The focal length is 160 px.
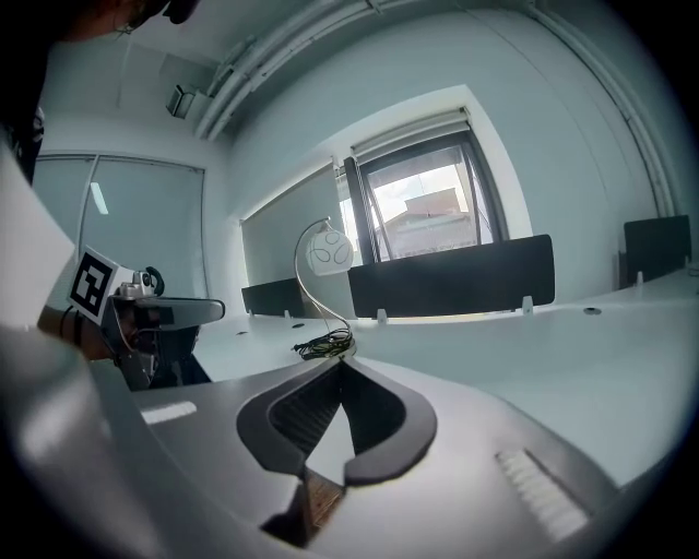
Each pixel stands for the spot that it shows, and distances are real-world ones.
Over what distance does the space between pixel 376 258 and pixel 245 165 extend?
4.772 feet

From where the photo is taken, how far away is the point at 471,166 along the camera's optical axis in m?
0.677

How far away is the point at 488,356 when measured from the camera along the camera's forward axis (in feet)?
0.915

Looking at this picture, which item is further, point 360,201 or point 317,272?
point 360,201

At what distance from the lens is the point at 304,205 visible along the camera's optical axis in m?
1.064

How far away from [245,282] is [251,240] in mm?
440

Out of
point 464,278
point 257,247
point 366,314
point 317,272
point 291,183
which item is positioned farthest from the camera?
point 257,247

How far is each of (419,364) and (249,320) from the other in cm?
121.6

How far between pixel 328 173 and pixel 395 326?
97.1 cm

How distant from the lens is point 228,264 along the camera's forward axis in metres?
1.430

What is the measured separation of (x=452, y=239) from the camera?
2.643 feet

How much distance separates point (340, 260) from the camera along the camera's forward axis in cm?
40.5

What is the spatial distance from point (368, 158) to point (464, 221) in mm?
656

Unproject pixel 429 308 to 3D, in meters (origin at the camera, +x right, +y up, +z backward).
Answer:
(0.290, -0.111, -0.559)

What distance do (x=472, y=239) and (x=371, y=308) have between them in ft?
2.190

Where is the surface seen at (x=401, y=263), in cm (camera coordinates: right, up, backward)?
(19.2, 5.3, -59.7)

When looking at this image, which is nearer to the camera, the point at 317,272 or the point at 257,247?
the point at 317,272

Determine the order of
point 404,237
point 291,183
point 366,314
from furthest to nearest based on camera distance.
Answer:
1. point 291,183
2. point 404,237
3. point 366,314

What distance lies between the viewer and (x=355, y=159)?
2.900ft

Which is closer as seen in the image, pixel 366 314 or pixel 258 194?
pixel 366 314

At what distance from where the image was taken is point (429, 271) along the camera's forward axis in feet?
1.787

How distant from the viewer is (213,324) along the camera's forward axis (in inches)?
43.15

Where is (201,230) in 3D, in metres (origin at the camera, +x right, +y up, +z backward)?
(-1.405, 0.447, -1.225)
